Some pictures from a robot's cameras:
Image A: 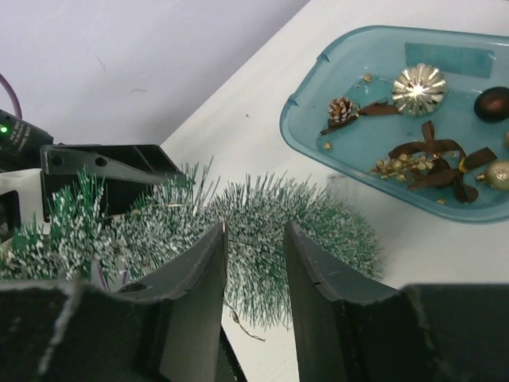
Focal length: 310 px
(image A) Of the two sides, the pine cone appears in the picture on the right.
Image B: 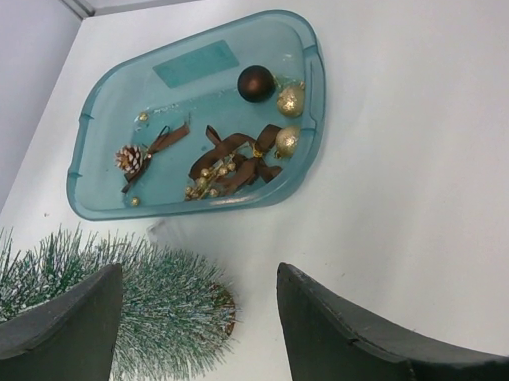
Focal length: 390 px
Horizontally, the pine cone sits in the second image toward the left.
